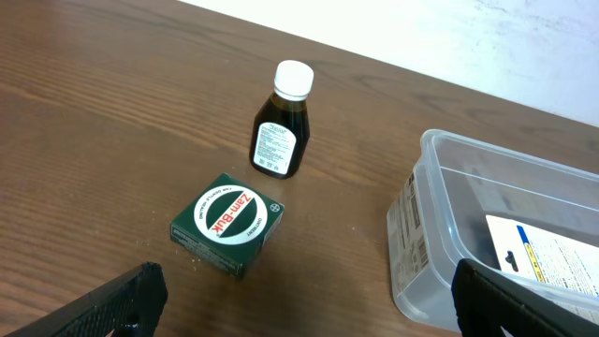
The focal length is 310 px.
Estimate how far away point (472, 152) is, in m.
0.257
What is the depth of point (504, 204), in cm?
30.1
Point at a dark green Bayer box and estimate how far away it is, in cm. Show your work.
Position in the image: (223, 227)
Edges: (203, 259), (246, 186)
Span in the image = √((246 − 203)² + (259 − 186)²) = 85 px
Real span ≈ 6.5 cm
Depth = focal length × real span ÷ span in the image = 310 × 6.5 ÷ 85 = 23.7 cm
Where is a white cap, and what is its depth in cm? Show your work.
Position in the image: (294, 78)
Edges: (289, 100), (297, 62)
Span in the image = √((297 − 289)² + (100 − 62)²) = 39 px
Real span ≈ 3.2 cm
Depth = focal length × real span ÷ span in the image = 310 × 3.2 ÷ 39 = 25.4 cm
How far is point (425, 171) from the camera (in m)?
0.222
